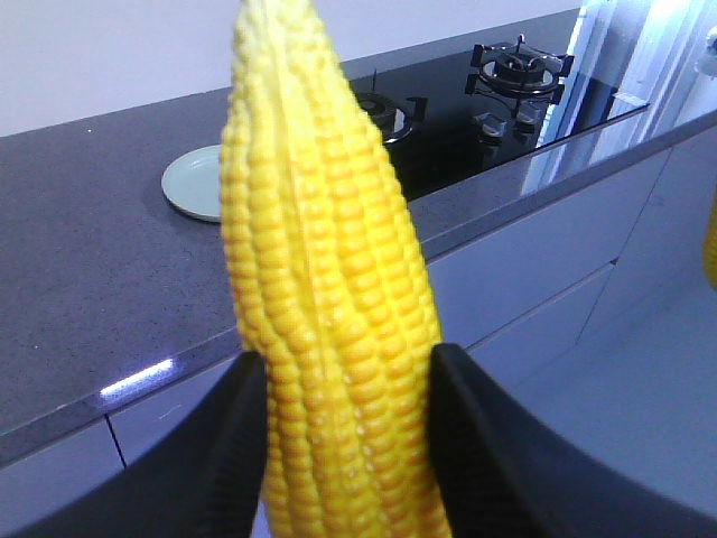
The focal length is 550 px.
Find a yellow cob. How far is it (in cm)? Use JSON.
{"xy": [334, 297], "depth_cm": 11.0}
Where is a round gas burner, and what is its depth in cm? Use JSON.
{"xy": [394, 123], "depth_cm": 98.3}
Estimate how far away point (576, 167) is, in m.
0.951
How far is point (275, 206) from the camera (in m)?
0.109
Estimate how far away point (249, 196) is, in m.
0.111
